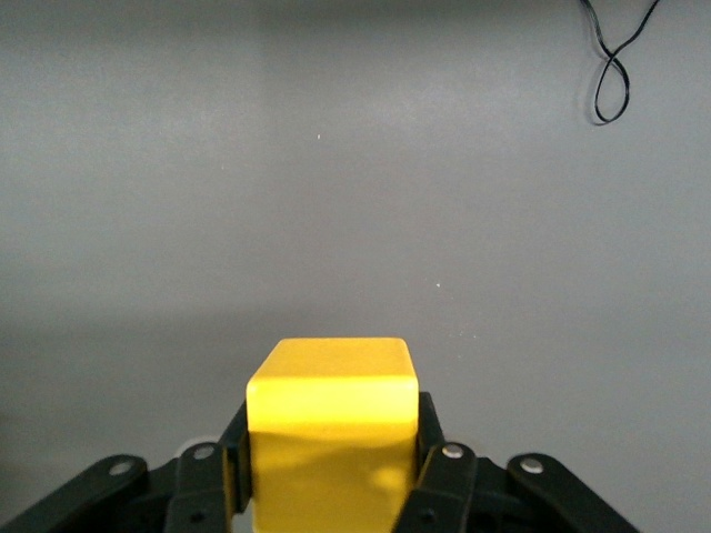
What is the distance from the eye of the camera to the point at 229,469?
4.74 inches

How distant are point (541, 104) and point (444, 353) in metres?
0.330

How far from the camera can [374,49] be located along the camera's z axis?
1.618 ft

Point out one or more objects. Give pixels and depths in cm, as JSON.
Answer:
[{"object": "block", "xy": [334, 412], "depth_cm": 11.9}]

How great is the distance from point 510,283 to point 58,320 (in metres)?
0.594

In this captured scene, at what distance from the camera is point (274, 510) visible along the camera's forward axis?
0.402ft

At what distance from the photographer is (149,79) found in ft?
1.643

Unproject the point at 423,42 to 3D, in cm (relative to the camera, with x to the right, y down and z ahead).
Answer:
(7.5, -26.0, 49.2)

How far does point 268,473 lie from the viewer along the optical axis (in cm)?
12.2

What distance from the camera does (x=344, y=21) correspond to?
0.487 m

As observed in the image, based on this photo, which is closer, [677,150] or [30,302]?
[677,150]

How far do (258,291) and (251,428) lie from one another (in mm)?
444

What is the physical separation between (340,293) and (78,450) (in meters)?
0.439

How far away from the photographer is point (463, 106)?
50.6 centimetres

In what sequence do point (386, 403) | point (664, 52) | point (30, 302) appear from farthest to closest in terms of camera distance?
point (30, 302) > point (664, 52) > point (386, 403)

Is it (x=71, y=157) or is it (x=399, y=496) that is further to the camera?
(x=71, y=157)

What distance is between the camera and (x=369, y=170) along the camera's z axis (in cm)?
52.1

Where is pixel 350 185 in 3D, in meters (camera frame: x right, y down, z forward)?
(-0.010, -0.100, 0.525)
